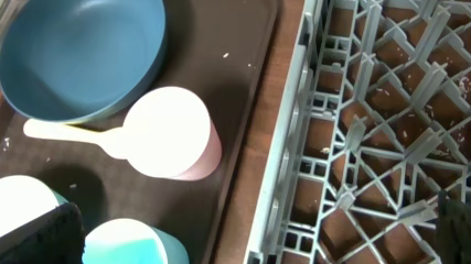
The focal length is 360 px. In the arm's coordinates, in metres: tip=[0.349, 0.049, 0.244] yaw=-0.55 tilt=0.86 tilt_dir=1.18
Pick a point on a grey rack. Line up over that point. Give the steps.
Grey rack: at (446, 96)
Where the gripper would land: (300, 253)
Gap right in the picture ≈ 0.144 m
Gap up in the picture ≈ 0.141 m
Picture right, in the arm's axes = (cos(yaw), sin(yaw)) = (cos(-0.55), sin(-0.55)) = (0.853, -0.523)
Picture up, in the arm's axes = (-sin(yaw), cos(yaw)) = (0.523, 0.853)
Move = gap right · picture right + gap up · picture up = 0.144 · (0.853, -0.523) + 0.141 · (0.523, 0.853) = (0.197, 0.045) m
Goal = tip + move = (0.349, 0.049) + (0.197, 0.045) = (0.546, 0.094) m
Distance to move = √(0.197² + 0.045²) = 0.202 m
Already lined up (within 0.02 m)? 0.202 ≥ 0.02, so no
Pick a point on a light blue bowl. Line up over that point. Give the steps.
Light blue bowl: at (83, 46)
Where the gripper would land: (300, 253)
Gap right in the picture ≈ -0.261 m
Gap up in the picture ≈ 0.236 m
Picture right, in the arm's axes = (cos(yaw), sin(yaw)) = (cos(-0.55), sin(-0.55)) = (0.853, -0.523)
Picture up, in the arm's axes = (-sin(yaw), cos(yaw)) = (0.523, 0.853)
Move = gap right · picture right + gap up · picture up = -0.261 · (0.853, -0.523) + 0.236 · (0.523, 0.853) = (-0.099, 0.338) m
Goal = tip + move = (0.349, 0.049) + (-0.099, 0.338) = (0.250, 0.387) m
Distance to move = √((-0.099)² + 0.338²) = 0.352 m
Already lined up (within 0.02 m)? 0.352 ≥ 0.02, so no
